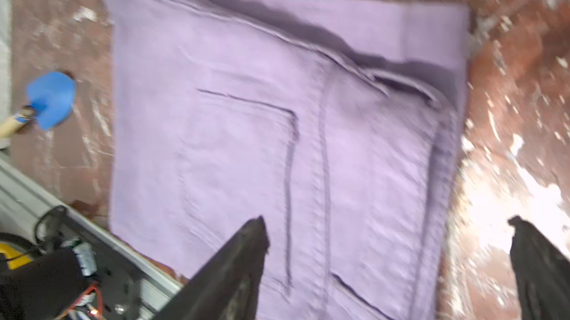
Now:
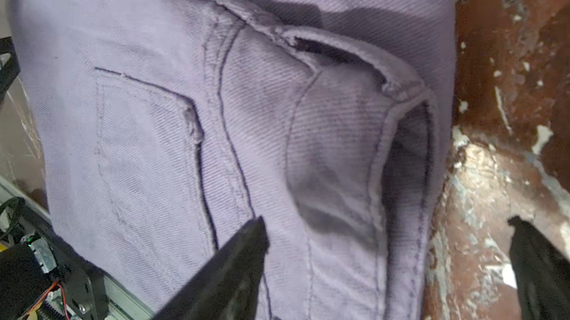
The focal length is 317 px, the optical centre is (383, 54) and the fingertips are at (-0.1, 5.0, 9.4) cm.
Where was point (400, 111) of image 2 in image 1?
[439, 116]
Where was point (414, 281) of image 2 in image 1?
[438, 232]
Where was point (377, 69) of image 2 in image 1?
[427, 95]
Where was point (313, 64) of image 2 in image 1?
[386, 91]
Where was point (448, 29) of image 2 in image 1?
[463, 75]
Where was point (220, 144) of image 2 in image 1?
[313, 141]
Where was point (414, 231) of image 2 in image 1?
[440, 198]
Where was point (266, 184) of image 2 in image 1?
[346, 168]
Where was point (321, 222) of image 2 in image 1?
[386, 187]
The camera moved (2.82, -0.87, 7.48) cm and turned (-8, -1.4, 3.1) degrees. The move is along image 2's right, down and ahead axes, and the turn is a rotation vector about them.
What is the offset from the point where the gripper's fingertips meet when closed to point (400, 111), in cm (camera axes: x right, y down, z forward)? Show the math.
Same point in image 1: (439, 116)
Lens distortion: small
With the camera's turn undone = (439, 116) rotated by (8, 1.4, -3.1) degrees = (448, 68)
Disparity in x = 448 - 400 = 48 px
Pixels from centre = 448 - 383 = 65 px
Depth = (focal length × move right - pixels from centre × move ahead) / disparity = (317 × 2.82 - 65 × 7.48) / 48 = (893.94 - 486.2) / 48 = 407.74 / 48 = 8.5 cm
Right of the camera = (x - centre x) × depth / focal length = (400 - 383) × 8.5 / 317 = 0.5 cm
Down from the camera = (y - centre y) × depth / focal length = (111 - 54) × 8.5 / 317 = 1.5 cm
Offset = (right, down, depth) - fingertips = (0.5, 1.5, 8.5) - (-0.1, 5.0, 9.4) = (0.6, -3.5, -0.9) cm
Between the fingers? no
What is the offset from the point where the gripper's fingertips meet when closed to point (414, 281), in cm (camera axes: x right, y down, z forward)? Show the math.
Same point in image 1: (438, 232)
Lens distortion: small
With the camera's turn undone = (438, 232) rotated by (8, 1.4, -3.1) degrees = (450, 175)
Disparity in y = 175 - 281 = -106 px
Pixels from centre = 175 - 54 = 121 px
Depth = (focal length × move down - pixels from centre × move ahead) / disparity = (317 × (-0.87) - 121 × 7.48) / (-106) = (-275.79 - 905.08) / (-106) = -1180.87 / (-106) = 11.1 cm
Right of the camera ≈ 1.1 cm
Down from the camera ≈ 7.5 cm
Offset = (right, down, depth) - fingertips = (1.1, 7.5, 11.1) - (-0.1, 5.0, 9.4) = (1.2, 2.5, 1.7) cm
Between the fingers? no
